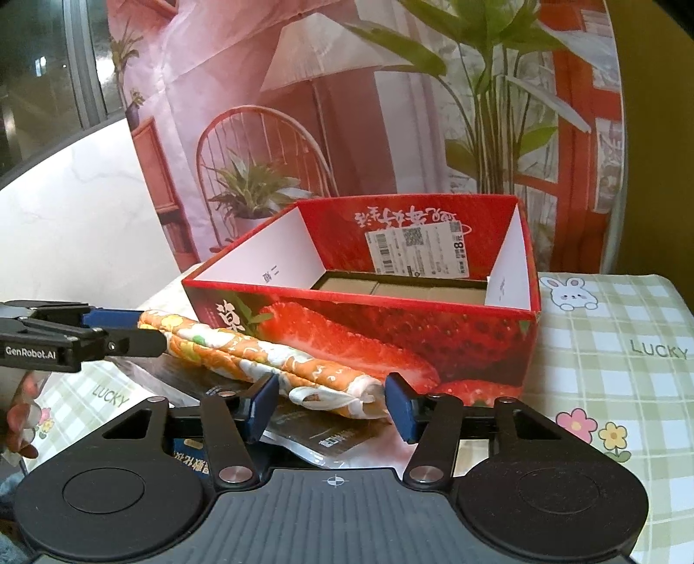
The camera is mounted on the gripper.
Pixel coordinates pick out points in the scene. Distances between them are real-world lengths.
[request] How much is the distance from point x=348, y=283 to point x=538, y=234? Tell me briefly.
[reply] approx 33.0 cm
[request] What's the distance to point x=479, y=238 from the camera position? Answer in a sentence.
[reply] It's 35.9 cm away.
[request] Order point x=279, y=294 and point x=109, y=334 by distance to the camera: which is closest? Answer in a sentence.
[reply] Point x=109, y=334 is in front.
[request] Hey, which is nearer the camera, point x=468, y=309 or point x=348, y=283? Answer in a sentence.
[reply] The closer one is point x=468, y=309.
[request] What's the depth of point x=538, y=234 in this frame? Answer in a sentence.
[reply] Point x=538, y=234 sits about 45.5 cm away.
